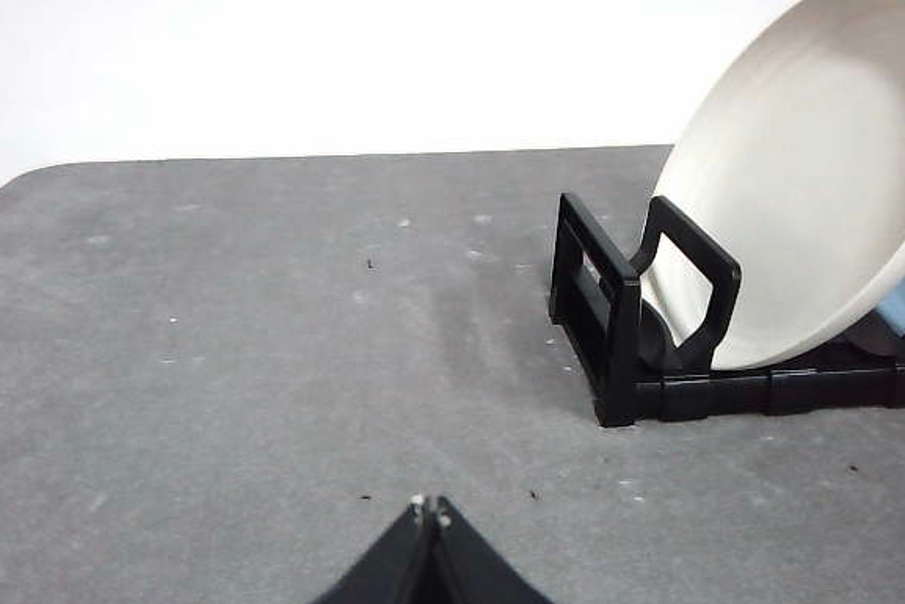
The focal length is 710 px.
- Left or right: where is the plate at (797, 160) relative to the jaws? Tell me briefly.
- Going by the photo, right.
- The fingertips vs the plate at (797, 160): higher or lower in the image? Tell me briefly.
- The fingertips are lower in the image.
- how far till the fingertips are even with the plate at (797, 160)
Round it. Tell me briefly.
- Approx. 27 centimetres.
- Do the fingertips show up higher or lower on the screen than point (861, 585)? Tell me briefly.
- In the image, the fingertips appear higher than point (861, 585).
